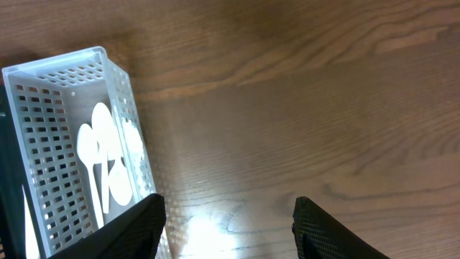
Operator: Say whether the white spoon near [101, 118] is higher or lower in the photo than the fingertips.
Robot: The white spoon near [101, 118] is higher in the photo.
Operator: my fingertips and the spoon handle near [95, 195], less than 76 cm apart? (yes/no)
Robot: Yes.
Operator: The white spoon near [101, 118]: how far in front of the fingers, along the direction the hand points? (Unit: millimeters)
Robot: About 249 mm, forward only.
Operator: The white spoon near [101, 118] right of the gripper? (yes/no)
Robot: No.
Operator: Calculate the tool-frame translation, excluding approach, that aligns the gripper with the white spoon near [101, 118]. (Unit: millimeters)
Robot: To center the white spoon near [101, 118] on the tool axis, the gripper moves 190 mm to the left and 59 mm down.
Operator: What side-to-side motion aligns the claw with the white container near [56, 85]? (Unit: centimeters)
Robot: Roughly 25.1 cm to the left for the white container near [56, 85].
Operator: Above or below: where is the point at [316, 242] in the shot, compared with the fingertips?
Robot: The point at [316, 242] appears below the fingertips in the shot.
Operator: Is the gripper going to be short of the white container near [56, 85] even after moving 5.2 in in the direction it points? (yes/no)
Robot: Yes.
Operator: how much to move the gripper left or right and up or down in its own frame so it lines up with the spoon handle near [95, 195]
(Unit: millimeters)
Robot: In the tool frame, pointing the fingers straight at the spoon handle near [95, 195] calls for a shift of 205 mm to the left and 170 mm down.
